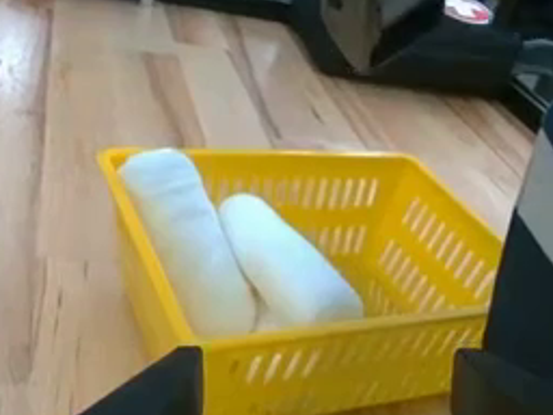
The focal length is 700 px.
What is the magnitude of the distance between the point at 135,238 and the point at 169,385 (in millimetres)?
163

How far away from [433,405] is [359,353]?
0.064 metres

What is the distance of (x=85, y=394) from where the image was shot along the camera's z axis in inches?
9.50

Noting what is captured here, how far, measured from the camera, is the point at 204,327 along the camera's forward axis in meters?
0.259

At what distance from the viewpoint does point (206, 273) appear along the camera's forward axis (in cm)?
25.7

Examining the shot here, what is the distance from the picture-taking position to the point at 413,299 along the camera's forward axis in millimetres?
326

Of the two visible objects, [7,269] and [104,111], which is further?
[104,111]

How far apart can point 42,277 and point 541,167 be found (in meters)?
0.196

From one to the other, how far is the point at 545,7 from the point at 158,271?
13.9cm

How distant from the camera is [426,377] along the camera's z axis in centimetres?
26.3

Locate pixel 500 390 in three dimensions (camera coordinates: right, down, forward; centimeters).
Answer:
(2.8, 2.3, 8.6)

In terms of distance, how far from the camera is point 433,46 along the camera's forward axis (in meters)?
0.584

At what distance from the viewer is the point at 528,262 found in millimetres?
206

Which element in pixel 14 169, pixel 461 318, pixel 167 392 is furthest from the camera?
pixel 14 169

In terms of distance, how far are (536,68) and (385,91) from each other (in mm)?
159

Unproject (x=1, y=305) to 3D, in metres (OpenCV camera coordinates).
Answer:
(-0.106, 0.038, 0.268)

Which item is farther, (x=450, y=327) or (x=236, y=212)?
(x=236, y=212)

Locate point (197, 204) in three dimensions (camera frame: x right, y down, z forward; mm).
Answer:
(-29, -1, 262)

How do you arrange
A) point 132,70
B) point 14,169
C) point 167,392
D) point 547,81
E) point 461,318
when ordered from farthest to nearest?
point 547,81
point 132,70
point 14,169
point 461,318
point 167,392

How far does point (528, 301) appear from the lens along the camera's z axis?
0.662 ft

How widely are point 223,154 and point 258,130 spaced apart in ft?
0.560

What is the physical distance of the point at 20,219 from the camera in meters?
0.319

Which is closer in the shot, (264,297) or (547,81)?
(264,297)
